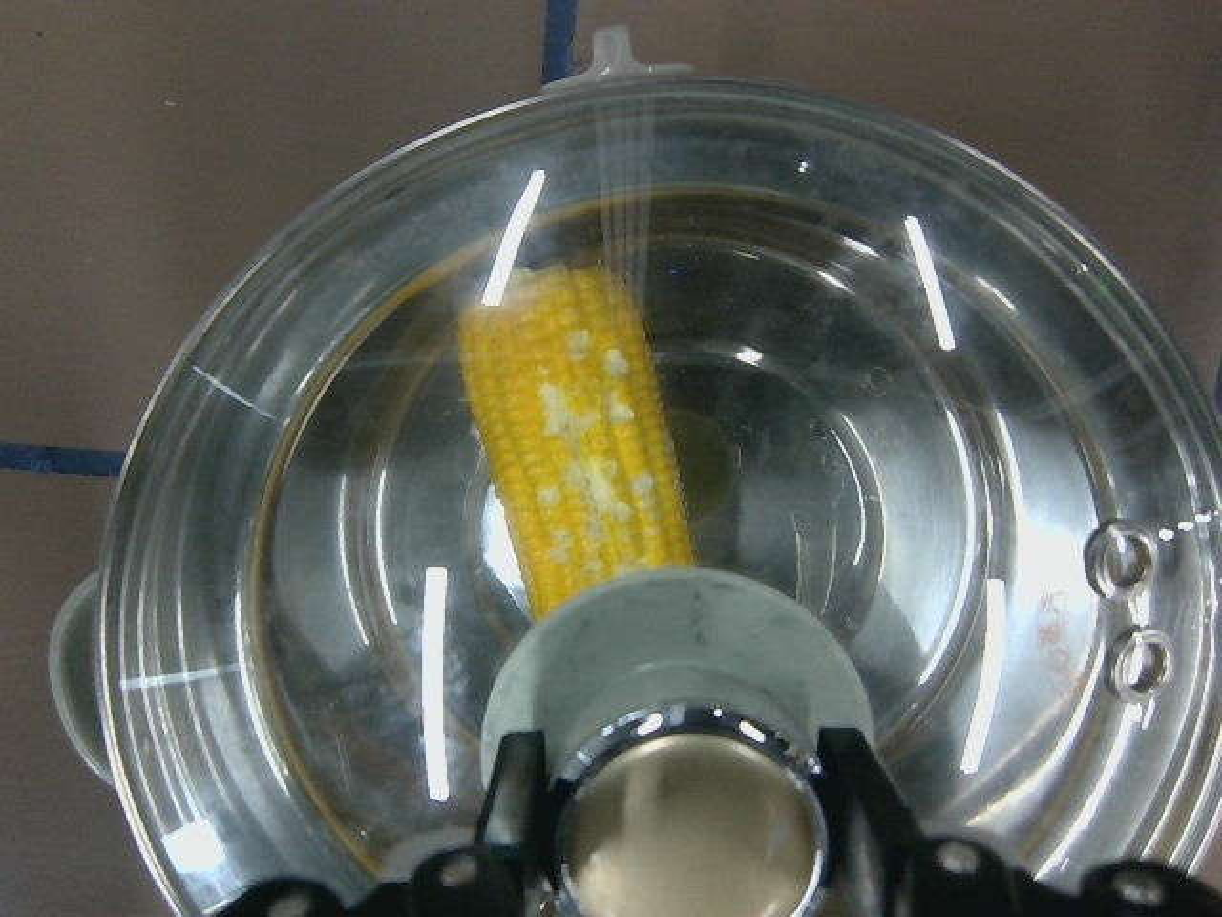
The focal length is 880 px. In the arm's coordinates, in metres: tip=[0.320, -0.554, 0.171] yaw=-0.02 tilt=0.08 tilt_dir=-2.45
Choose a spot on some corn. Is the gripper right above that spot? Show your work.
Corn: pixel (575, 440)
Going straight down, the gripper lands at: (682, 784)
Offset right in the picture ≈ -0.026 m
Offset up in the picture ≈ 0.053 m
Picture right, in the arm's axes = (cos(yaw), sin(yaw)) = (cos(-0.02), sin(-0.02)) = (1.000, -0.020)
Picture up, in the arm's axes = (-sin(yaw), cos(yaw)) = (0.020, 1.000)
Move = offset right · picture right + offset up · picture up = -0.026 · (1.000, -0.020) + 0.053 · (0.020, 1.000) = (-0.025, 0.054) m
Goal = tip + move = (0.320, -0.554) + (-0.025, 0.054) = (0.295, -0.500) m
Length of the move = √((-0.025)² + 0.054²) = 0.060 m
Lined up (within 0.02 m)? 0.060 ≥ 0.02, so no
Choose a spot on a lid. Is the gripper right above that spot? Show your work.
Lid: pixel (955, 480)
Going straight down, the gripper lands at: (682, 784)
Offset right in the picture ≈ 0.081 m
Offset up in the picture ≈ 0.037 m
Picture right, in the arm's axes = (cos(yaw), sin(yaw)) = (cos(-0.02), sin(-0.02)) = (1.000, -0.020)
Picture up, in the arm's axes = (-sin(yaw), cos(yaw)) = (0.020, 1.000)
Move = offset right · picture right + offset up · picture up = 0.081 · (1.000, -0.020) + 0.037 · (0.020, 1.000) = (0.082, 0.035) m
Goal = tip + move = (0.320, -0.554) + (0.082, 0.035) = (0.402, -0.519) m
Length of the move = √(0.082² + 0.035²) = 0.089 m
Lined up (within 0.02 m)? 0.089 ≥ 0.02, so no
